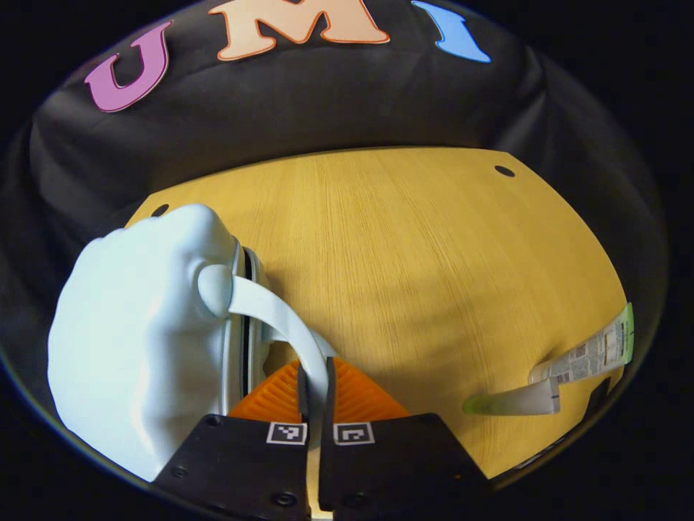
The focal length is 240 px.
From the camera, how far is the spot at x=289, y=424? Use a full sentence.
The camera is separated from the spot at x=289, y=424 by 2.6 in.

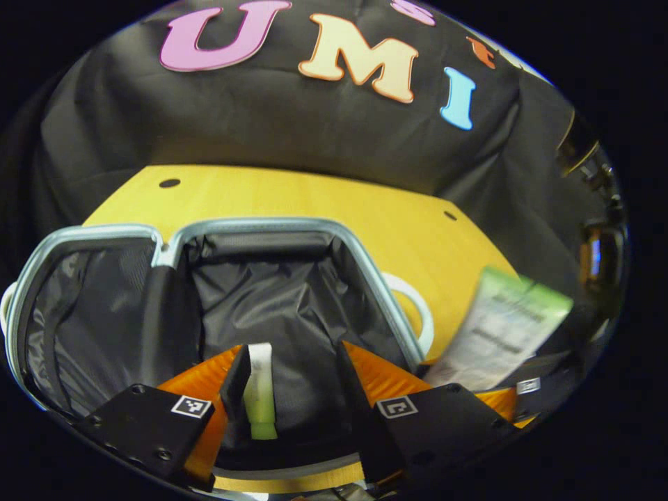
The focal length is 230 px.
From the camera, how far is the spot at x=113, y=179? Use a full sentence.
The camera is separated from the spot at x=113, y=179 by 15.3 in.

